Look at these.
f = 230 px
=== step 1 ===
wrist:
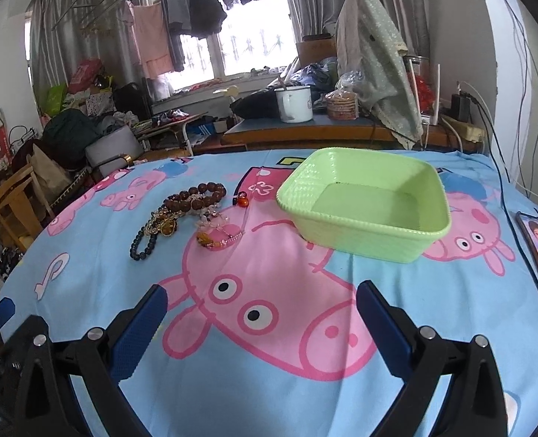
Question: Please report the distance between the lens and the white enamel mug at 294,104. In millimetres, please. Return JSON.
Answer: {"answer_mm": 488}

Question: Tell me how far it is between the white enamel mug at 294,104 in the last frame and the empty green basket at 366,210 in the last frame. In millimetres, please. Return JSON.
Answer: {"answer_mm": 347}

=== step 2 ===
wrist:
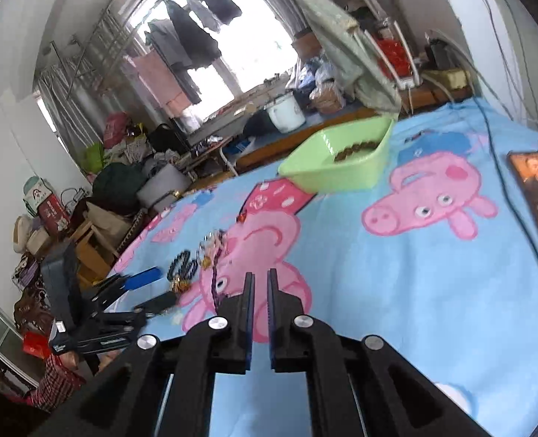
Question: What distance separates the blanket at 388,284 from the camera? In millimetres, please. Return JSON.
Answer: {"answer_mm": 176}

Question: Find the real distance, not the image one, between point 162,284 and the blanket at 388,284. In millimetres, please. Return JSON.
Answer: {"answer_mm": 383}

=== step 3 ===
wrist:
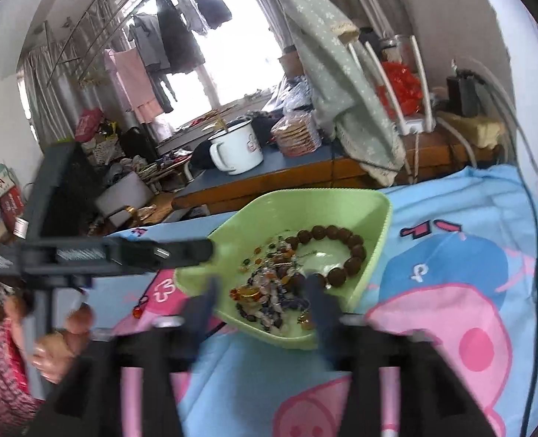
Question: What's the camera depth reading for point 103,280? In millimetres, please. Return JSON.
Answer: {"answer_mm": 357}

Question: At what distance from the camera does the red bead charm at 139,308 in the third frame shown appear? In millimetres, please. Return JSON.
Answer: {"answer_mm": 248}

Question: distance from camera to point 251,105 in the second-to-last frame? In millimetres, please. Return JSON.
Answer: {"answer_mm": 1352}

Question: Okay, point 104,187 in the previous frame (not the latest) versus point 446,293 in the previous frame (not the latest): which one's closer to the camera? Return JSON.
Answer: {"answer": "point 446,293 in the previous frame (not the latest)"}

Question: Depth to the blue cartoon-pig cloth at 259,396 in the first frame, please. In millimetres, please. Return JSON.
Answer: {"answer_mm": 122}

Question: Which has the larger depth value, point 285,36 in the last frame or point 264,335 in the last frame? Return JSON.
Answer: {"answer": "point 285,36 in the last frame"}

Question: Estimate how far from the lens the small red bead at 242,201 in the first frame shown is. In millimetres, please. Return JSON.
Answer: {"answer_mm": 313}

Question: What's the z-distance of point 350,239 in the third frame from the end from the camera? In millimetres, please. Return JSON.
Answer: {"answer_mm": 194}

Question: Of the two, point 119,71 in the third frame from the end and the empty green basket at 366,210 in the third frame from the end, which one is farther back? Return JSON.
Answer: {"answer": "point 119,71 in the third frame from the end"}

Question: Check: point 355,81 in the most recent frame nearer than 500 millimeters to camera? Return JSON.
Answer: {"answer": true}

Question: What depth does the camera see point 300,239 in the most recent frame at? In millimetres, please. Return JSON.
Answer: {"answer_mm": 251}

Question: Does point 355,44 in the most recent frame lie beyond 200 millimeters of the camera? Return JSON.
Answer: {"answer": true}

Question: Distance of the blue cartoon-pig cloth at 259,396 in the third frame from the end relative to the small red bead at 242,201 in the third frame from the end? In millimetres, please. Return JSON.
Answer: {"answer_mm": 243}

